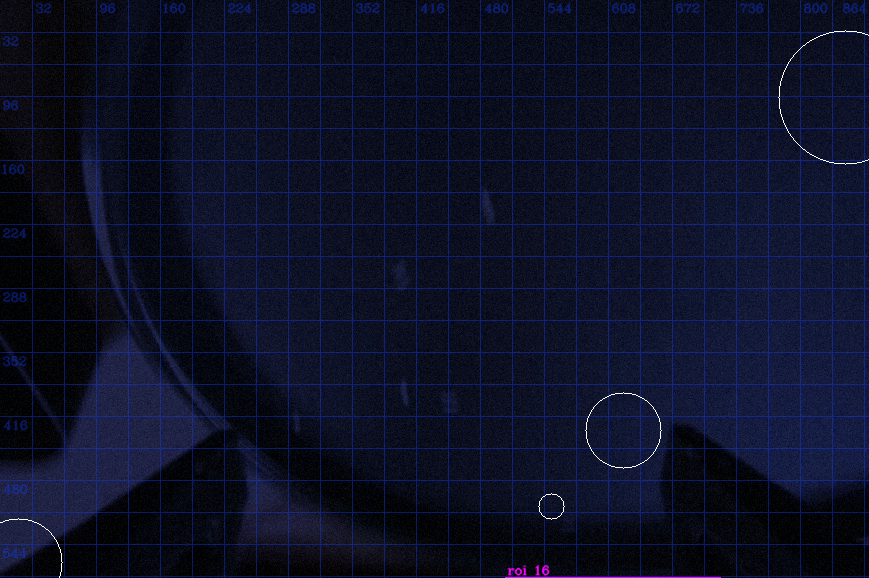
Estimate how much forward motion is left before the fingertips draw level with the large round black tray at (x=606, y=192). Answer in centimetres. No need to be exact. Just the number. 10
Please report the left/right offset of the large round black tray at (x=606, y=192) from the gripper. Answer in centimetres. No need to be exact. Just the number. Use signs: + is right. +5
